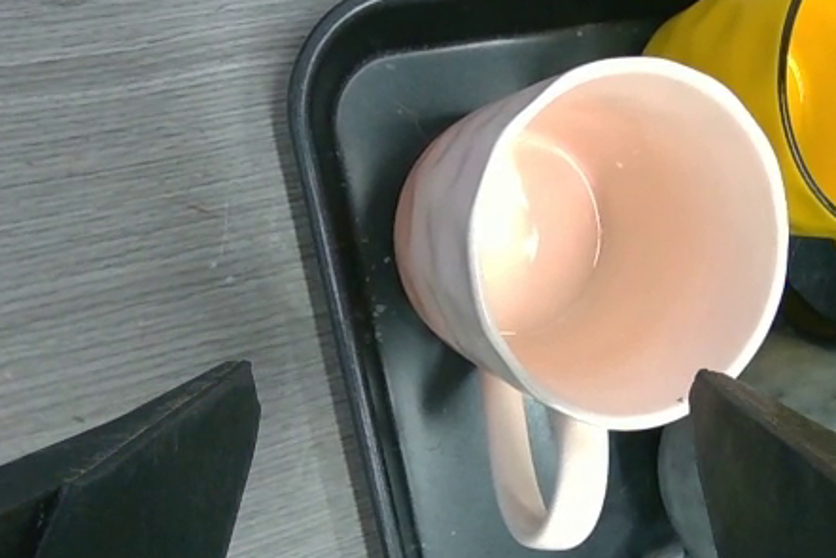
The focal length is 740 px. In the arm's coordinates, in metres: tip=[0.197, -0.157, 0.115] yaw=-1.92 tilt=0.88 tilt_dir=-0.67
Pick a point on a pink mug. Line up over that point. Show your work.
Pink mug: pixel (592, 227)
Where the gripper would land: (369, 331)
Gap right in the image ~ 0.078 m
Gap up in the image ~ 0.035 m
Image right, in the arm's axes = (cos(yaw), sin(yaw)) = (cos(-1.92), sin(-1.92)) = (-0.342, -0.940)
Image up, in the arm's axes = (-sin(yaw), cos(yaw)) = (0.940, -0.342)
Move = gap right * image right + gap up * image up = 0.078 * (-0.342, -0.940) + 0.035 * (0.940, -0.342) = (0.006, -0.085) m
New position = tip + move = (0.197, -0.157) + (0.006, -0.085) = (0.203, -0.242) m
Distance to move = sqrt(0.006**2 + (-0.085)**2) = 0.085 m
Lined up to begin with (within 0.02 m)? 0.085 >= 0.02, so no
